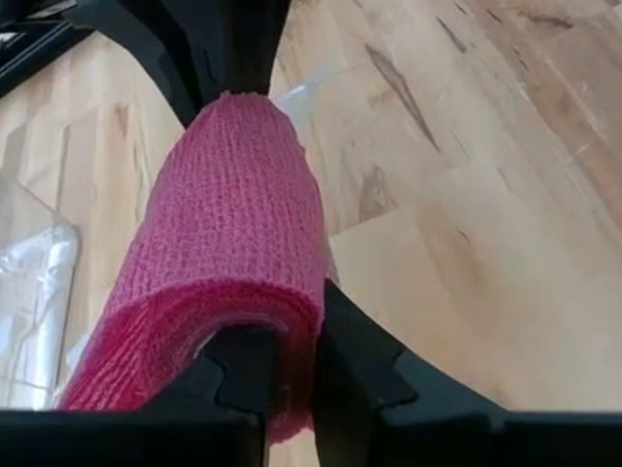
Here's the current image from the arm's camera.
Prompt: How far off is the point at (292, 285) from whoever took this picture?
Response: 0.082 m

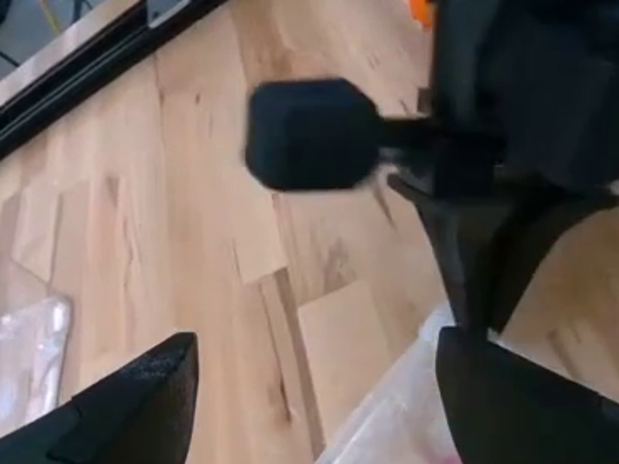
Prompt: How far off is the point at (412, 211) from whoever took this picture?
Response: 0.316 m

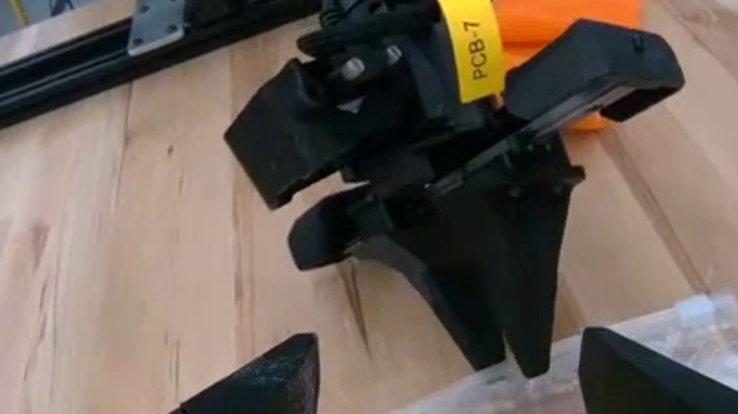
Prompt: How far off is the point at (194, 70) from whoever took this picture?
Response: 0.513 m

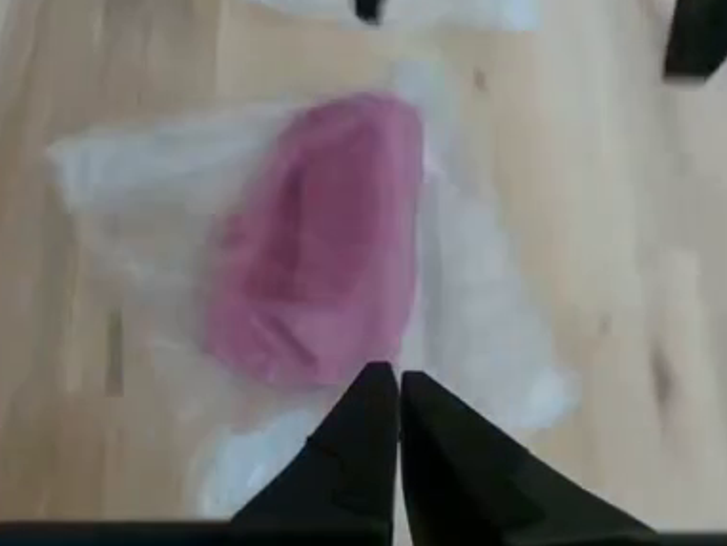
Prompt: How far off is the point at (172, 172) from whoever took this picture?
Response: 0.217 m

